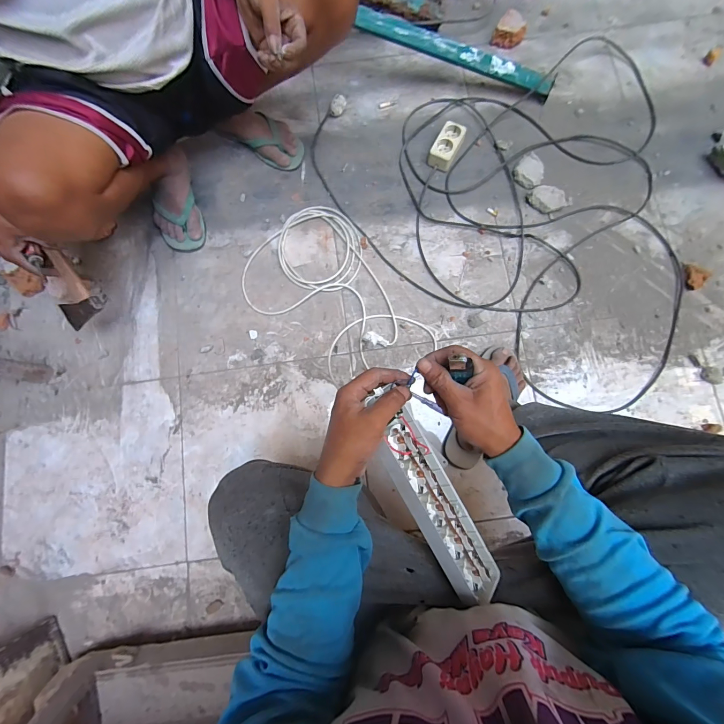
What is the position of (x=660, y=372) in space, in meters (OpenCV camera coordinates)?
(0.672, 0.024, 0.754)

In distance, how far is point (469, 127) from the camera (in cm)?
85.9

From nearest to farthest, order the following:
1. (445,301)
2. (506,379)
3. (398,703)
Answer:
(398,703) < (506,379) < (445,301)

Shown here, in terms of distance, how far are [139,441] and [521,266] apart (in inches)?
38.29

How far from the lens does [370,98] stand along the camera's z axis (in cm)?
88.1

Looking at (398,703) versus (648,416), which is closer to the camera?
(398,703)

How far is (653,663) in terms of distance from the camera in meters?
0.258

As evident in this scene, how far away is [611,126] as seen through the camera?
2.871 ft

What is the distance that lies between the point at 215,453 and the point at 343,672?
1.693 feet

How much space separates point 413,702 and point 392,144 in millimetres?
1023

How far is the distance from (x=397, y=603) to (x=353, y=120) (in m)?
1.038

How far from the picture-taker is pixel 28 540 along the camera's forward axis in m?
0.711

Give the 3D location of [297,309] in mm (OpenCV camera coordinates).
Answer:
(-153, -125, 790)

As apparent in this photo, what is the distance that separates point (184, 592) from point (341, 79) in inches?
50.92

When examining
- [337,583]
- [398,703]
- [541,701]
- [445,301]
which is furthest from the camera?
[445,301]

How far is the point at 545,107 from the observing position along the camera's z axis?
0.880 metres

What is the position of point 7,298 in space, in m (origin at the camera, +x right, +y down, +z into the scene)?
(-0.847, -0.153, 0.799)

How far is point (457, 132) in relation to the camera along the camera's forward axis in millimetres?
828

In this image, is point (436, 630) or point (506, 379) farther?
point (506, 379)

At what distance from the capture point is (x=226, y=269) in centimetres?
81.1

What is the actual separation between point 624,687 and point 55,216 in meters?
0.830

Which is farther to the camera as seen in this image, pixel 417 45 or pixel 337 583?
pixel 417 45

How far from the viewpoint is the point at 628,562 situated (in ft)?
0.993
